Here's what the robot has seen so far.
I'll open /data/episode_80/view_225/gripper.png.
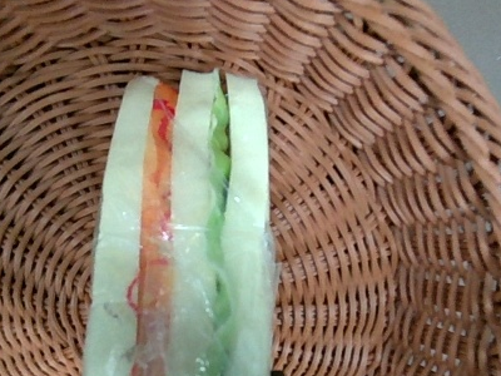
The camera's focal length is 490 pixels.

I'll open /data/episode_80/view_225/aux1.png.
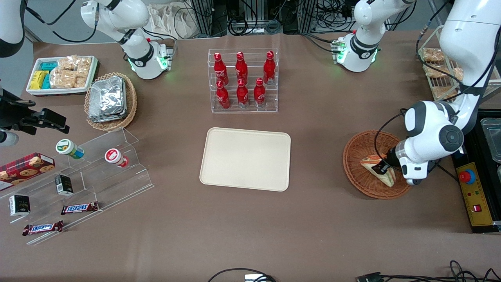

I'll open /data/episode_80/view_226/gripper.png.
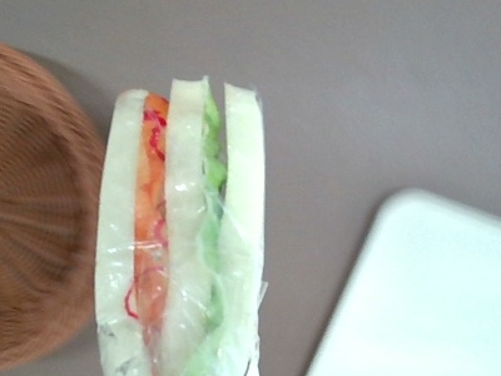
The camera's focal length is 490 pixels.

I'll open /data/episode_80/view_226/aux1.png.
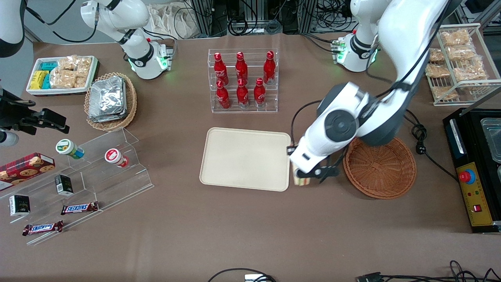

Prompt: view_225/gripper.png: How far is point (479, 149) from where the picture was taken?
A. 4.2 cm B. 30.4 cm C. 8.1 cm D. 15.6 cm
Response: D

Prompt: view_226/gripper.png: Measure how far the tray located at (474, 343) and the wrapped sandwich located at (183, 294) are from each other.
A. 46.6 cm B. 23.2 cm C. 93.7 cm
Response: A

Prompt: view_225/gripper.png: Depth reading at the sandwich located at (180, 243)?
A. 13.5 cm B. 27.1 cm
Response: A

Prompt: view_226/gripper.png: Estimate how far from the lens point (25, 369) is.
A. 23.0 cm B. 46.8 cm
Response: B

